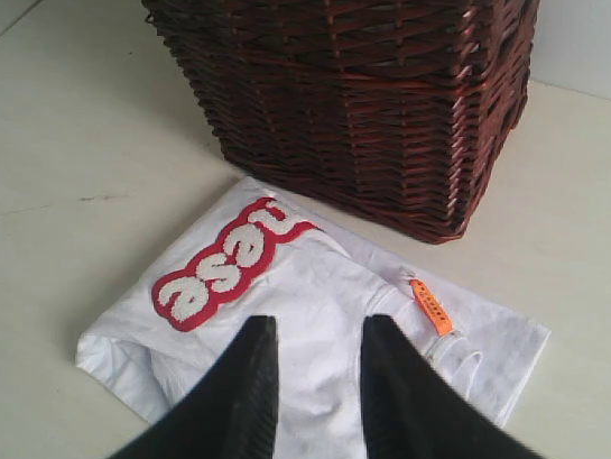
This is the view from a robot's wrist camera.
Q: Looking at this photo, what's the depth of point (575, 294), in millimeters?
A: Approx. 476 mm
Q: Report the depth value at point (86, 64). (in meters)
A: Approx. 0.759 m
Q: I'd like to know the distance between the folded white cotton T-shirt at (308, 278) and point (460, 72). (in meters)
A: Approx. 0.240 m
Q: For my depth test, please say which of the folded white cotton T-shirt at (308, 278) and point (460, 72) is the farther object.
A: The folded white cotton T-shirt at (308, 278)
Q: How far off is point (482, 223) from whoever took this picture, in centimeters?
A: Approx. 52.7 cm
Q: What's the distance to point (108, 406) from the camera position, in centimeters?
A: Approx. 50.6 cm
